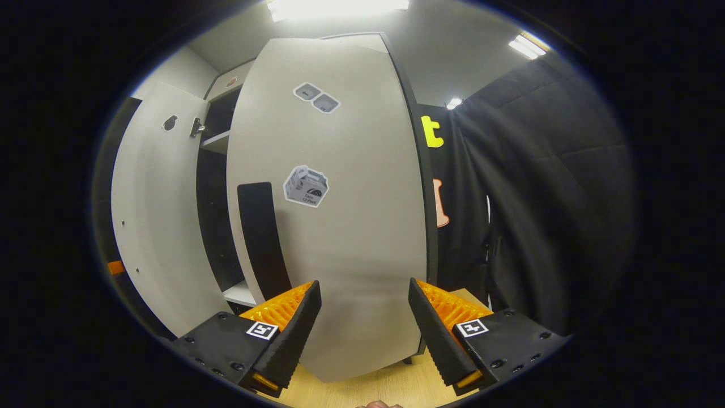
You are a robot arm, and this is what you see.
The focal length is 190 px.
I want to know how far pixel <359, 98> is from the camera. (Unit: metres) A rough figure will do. Roughly 0.23 metres.
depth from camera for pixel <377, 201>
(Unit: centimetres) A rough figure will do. Roughly 24 centimetres.
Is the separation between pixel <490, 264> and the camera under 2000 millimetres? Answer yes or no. Yes.
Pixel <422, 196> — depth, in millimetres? Roughly 249 millimetres.
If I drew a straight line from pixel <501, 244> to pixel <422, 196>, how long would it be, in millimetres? Roughly 920 millimetres.
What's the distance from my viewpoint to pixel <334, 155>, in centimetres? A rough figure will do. Roughly 23 centimetres.
